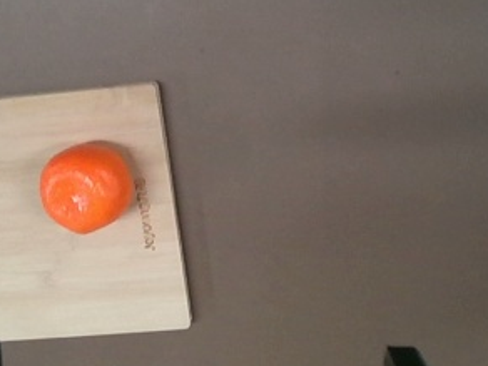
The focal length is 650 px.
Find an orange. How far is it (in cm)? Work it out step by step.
Location: (86, 184)
Edge pixels: (44, 208), (128, 166)
Apparent size = √((128 − 44)² + (208 − 166)²) = 94 px
Real size ≈ 7.5 cm
Distance = focal length × real size / apparent size = 650 × 7.5 / 94 = 51.9 cm
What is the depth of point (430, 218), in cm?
59.1
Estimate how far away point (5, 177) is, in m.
0.579
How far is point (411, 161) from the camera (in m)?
0.577
